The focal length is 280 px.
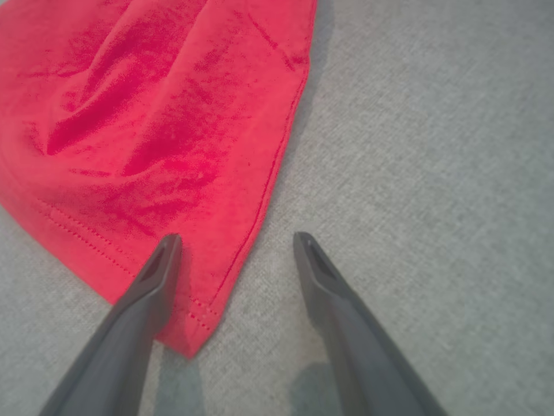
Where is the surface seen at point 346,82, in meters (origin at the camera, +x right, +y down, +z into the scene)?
(0.034, -0.061, 0.144)

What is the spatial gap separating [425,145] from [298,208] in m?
0.060

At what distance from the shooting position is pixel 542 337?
3.80 inches

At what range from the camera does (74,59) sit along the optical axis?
0.493 feet

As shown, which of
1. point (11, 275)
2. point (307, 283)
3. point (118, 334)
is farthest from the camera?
point (11, 275)

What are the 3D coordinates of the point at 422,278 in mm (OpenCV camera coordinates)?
(49, 24, 103)

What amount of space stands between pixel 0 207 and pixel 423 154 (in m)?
0.204

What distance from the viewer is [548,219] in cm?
11.2

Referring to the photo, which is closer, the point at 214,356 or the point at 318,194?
the point at 214,356

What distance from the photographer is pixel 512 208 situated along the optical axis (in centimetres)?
11.4

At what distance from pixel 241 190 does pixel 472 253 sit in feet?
0.279

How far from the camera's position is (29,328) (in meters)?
0.098

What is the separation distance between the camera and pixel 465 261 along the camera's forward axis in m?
0.106

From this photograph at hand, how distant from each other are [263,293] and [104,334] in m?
0.053

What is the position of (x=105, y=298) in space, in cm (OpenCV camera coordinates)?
(-6.3, 3.4, 10.0)

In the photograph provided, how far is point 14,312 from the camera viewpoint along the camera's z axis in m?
0.101

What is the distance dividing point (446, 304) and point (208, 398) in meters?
0.082

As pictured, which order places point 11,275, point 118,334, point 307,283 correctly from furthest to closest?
point 11,275 > point 307,283 > point 118,334

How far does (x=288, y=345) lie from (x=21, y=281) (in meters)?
0.112

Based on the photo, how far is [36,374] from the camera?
9.0 cm

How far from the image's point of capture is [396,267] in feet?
0.344

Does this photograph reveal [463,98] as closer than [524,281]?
No
